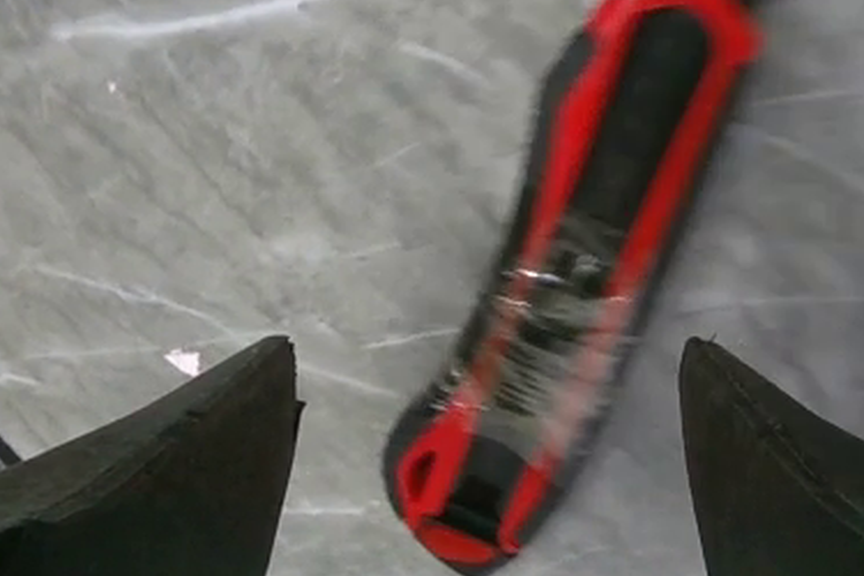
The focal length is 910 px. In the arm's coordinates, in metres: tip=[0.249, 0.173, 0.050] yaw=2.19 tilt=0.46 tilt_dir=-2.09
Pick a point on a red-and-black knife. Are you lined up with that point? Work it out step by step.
Red-and-black knife: pixel (487, 450)
Where the gripper would land: (516, 292)
Gap right in the image ≈ -0.007 m
Gap up in the image ≈ -0.039 m
Image right, in the arm's axes = (cos(yaw), sin(yaw)) = (cos(2.19), sin(2.19)) = (-0.580, 0.814)
Image up, in the arm's axes = (-sin(yaw), cos(yaw)) = (-0.814, -0.580)
Move = gap right × image right + gap up × image up = -0.007 × (-0.580, 0.814) + (-0.039) × (-0.814, -0.580) = (0.036, 0.017) m
New position = tip + move = (0.249, 0.173) + (0.036, 0.017) = (0.285, 0.190) m
Length of the move = √(0.036² + 0.017²) = 0.040 m
Lined up (within 0.02 m)? 0.040 ≥ 0.02, so no
